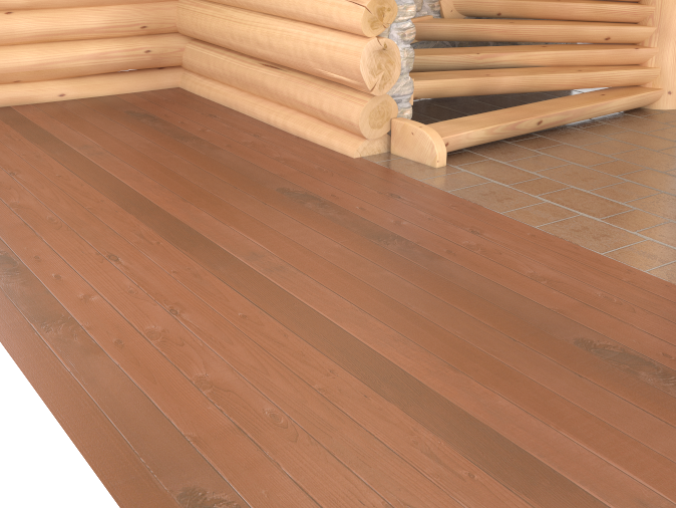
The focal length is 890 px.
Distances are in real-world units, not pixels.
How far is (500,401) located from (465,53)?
4.83 metres

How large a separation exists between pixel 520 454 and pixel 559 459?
14cm

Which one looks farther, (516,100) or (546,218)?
(516,100)

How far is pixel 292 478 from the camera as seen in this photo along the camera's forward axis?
10.1ft

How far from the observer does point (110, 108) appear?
815cm

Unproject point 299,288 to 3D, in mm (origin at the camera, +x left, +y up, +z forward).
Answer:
(195, -176, 4527)

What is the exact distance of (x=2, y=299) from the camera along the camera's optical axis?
4.40 metres

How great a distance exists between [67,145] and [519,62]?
3904 mm

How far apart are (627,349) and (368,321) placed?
1.18m

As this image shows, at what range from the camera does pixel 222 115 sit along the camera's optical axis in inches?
312

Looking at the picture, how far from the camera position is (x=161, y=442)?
10.7 ft

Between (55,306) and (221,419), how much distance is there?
53.1 inches

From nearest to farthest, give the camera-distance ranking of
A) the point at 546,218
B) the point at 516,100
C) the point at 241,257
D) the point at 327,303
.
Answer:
1. the point at 327,303
2. the point at 241,257
3. the point at 546,218
4. the point at 516,100

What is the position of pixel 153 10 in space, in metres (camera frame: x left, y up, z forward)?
(1.77, 2.34, 8.69)

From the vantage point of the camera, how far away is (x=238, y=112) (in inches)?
317

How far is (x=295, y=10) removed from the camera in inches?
278

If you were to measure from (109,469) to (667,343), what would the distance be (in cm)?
247

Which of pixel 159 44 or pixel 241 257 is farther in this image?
pixel 159 44

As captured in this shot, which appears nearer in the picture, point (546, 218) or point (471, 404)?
point (471, 404)

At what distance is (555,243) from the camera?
16.8 ft

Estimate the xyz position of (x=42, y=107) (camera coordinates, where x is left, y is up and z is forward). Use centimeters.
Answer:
(266, 131, 817)

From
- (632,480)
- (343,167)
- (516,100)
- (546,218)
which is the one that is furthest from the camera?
(516,100)

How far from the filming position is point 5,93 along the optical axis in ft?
26.8
